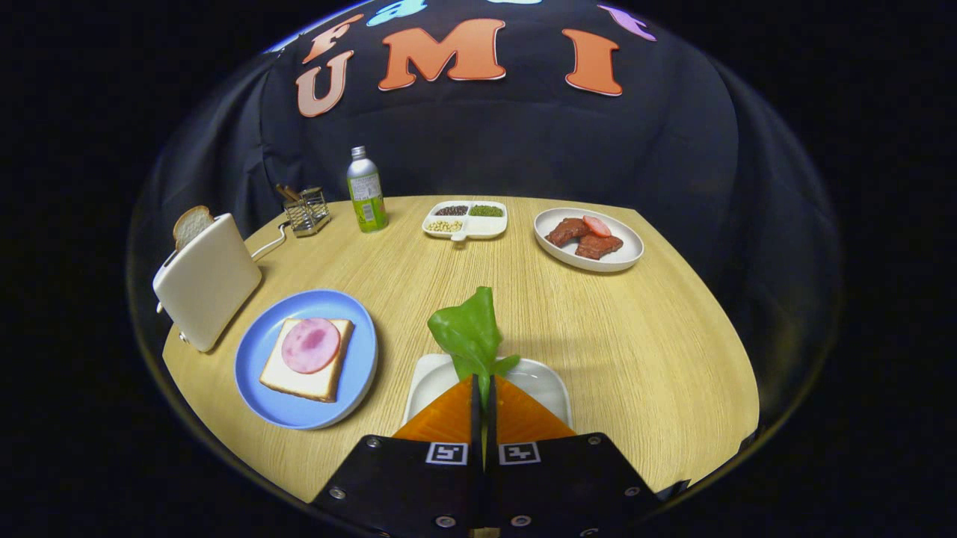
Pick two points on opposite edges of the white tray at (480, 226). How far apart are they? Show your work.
True size ≈ 16.7 cm
Edge pixels: (423, 220), (507, 220)
Size in pixels = 507 − 423 = 84 px
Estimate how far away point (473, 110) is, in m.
0.51
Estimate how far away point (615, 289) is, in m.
0.32
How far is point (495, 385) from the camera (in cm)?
12.7
